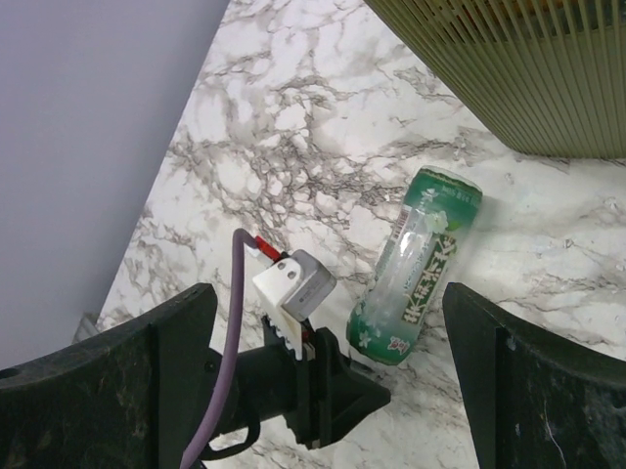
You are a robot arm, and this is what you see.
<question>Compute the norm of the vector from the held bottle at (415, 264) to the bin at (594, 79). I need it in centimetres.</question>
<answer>About 18.6cm.</answer>
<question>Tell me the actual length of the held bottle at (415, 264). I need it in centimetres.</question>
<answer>About 17.1cm.</answer>
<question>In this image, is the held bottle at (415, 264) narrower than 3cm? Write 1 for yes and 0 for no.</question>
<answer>0</answer>
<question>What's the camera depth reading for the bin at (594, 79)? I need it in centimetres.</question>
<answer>About 22.7cm.</answer>
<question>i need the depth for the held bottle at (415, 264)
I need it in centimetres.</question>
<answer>About 35.7cm.</answer>
